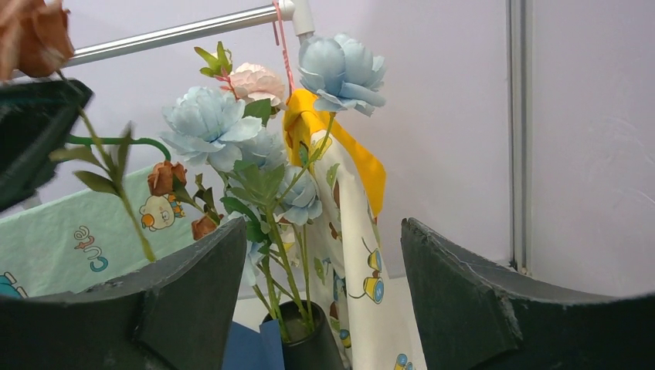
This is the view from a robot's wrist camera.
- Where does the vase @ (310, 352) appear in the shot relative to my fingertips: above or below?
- Below.
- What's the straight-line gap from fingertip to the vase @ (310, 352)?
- About 22.6 centimetres.
